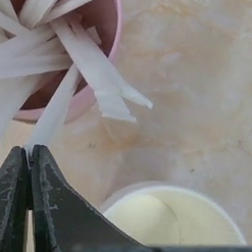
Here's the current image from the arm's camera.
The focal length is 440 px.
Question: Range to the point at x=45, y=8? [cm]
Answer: About 26.4 centimeters

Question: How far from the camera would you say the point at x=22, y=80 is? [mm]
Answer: About 217 millimeters

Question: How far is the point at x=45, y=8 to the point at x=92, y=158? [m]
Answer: About 0.160 meters

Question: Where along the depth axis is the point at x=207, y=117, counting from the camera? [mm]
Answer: About 400 millimeters

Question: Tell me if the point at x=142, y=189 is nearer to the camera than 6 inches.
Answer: Nope

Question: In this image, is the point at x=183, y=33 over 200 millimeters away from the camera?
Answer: Yep

